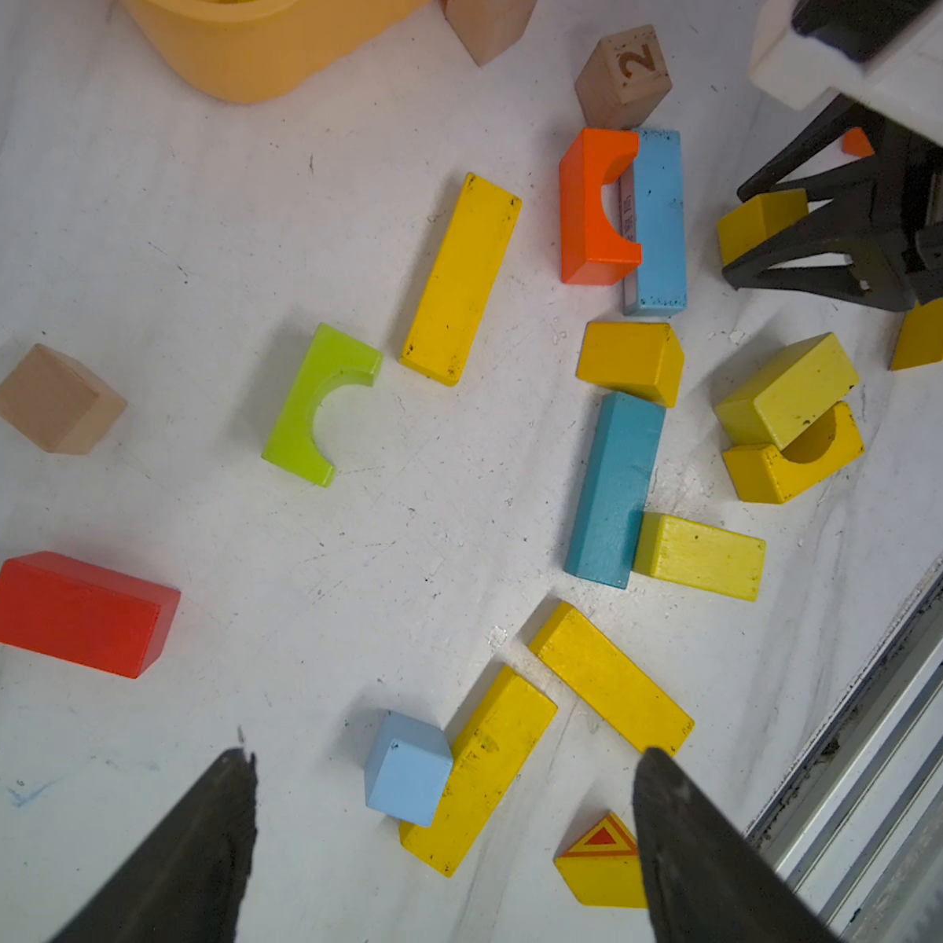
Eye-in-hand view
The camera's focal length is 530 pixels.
If image x increased to the left instead, would the x of the yellow bar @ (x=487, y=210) minus the x of the red block @ (x=68, y=610) be negative or positive?
Answer:
Negative
If a cursor that belongs on the red block @ (x=68, y=610) sat on the yellow bar instead, which way would it be off, left or right?
Answer:
Right
If the picture were flipped upside down, would the yellow bar be above the red block @ (x=68, y=610)?
Answer:
No
